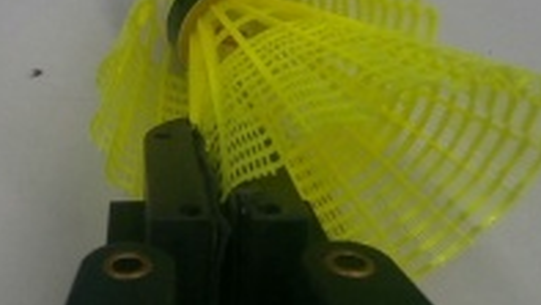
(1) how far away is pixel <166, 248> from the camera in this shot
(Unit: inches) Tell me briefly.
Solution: Maybe 2.9 in.
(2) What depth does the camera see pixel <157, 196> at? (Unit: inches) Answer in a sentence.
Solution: It's about 3.0 in away.
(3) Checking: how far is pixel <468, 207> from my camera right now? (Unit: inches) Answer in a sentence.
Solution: The camera is 5.7 in from pixel <468, 207>.
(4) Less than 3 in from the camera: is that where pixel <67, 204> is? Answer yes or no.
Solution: no
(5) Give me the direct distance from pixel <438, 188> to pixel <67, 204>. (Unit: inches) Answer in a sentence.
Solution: My estimate is 3.0 in.
